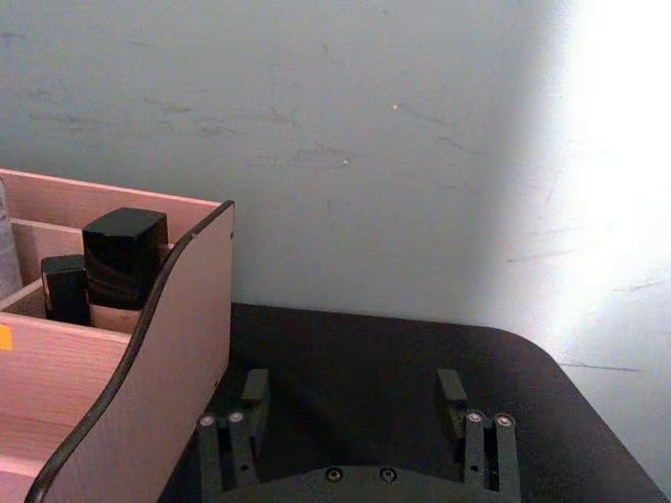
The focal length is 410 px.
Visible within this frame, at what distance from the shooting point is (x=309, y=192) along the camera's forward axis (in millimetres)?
378

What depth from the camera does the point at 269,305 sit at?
42.9 centimetres

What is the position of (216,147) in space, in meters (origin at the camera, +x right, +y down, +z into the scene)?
(-0.102, -0.092, 0.361)

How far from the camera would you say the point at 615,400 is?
485 millimetres

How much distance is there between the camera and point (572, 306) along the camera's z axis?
1.411ft

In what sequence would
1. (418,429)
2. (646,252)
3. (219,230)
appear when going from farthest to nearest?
1. (646,252)
2. (418,429)
3. (219,230)

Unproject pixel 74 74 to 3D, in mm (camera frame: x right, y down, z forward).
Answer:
(-212, -145, 335)

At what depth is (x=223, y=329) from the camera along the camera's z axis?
300mm

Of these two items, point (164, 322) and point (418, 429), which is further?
point (418, 429)

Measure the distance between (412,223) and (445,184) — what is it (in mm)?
46

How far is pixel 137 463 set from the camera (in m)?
0.192

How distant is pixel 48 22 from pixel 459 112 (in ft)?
1.105

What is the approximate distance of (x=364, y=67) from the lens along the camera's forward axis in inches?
13.20

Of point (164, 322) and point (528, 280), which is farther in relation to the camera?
point (528, 280)

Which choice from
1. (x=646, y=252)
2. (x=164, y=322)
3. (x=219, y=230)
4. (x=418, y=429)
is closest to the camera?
(x=164, y=322)

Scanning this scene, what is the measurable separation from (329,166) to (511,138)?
0.527 ft

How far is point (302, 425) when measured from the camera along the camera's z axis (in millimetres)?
281

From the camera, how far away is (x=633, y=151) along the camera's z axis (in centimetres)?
36.4

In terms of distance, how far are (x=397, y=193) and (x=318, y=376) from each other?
176 millimetres

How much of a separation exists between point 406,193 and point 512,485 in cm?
29.3

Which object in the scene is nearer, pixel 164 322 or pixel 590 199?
pixel 164 322

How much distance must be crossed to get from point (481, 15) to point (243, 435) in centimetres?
34.2

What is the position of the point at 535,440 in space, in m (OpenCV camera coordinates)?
(0.146, 0.137, 0.295)
